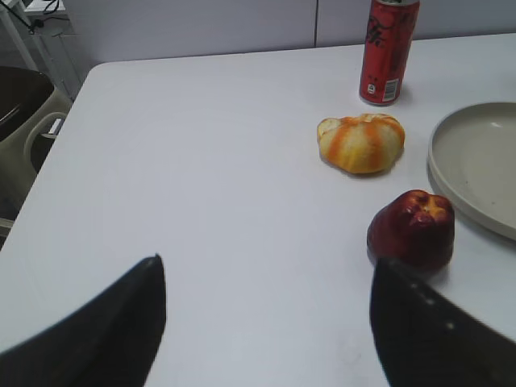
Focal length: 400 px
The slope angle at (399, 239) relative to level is 66 deg.
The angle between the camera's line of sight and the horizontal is 48 deg.
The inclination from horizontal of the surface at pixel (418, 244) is 64 deg.
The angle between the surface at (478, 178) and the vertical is 89 deg.
